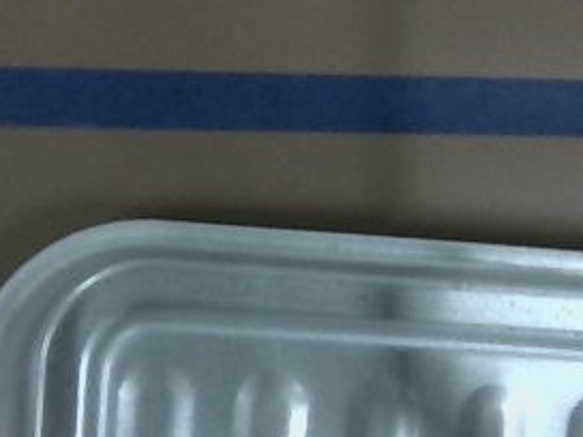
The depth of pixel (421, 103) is 17.3 cm.
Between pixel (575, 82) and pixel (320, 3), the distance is 4.7 cm.
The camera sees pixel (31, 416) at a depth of 16.9 cm.
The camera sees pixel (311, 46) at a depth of 17.1 cm.
